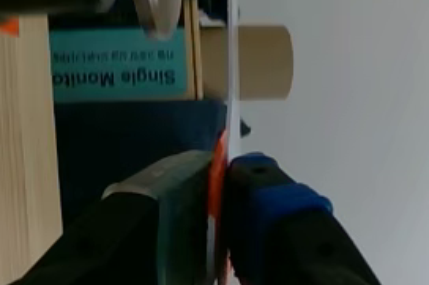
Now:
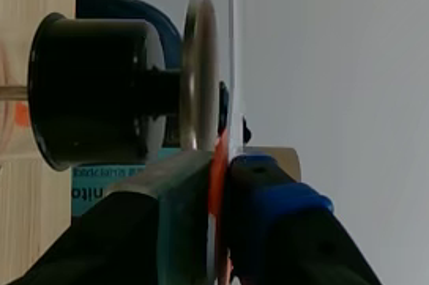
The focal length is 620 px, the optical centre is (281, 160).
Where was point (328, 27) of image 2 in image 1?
out of view
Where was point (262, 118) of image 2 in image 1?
[252, 0]
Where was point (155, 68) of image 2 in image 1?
out of view
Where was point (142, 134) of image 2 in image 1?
out of view
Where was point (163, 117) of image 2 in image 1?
out of view
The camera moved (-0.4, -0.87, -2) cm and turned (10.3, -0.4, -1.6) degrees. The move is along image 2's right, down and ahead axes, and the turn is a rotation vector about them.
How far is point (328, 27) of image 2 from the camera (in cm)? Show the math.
Same point in image 1: out of view, so can't triangulate
Depth by eye: about 106.0 cm
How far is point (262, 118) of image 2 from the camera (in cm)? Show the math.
Same point in image 1: (252, 0)
Lens distortion: small
With the camera's turn undone = (252, 0) rotated by (-10.3, 0.4, 1.6) degrees = (260, 114)
Parallax in y = 114 - 118 = -4 px, too small to triangulate
Depth by eye: about 116.0 cm
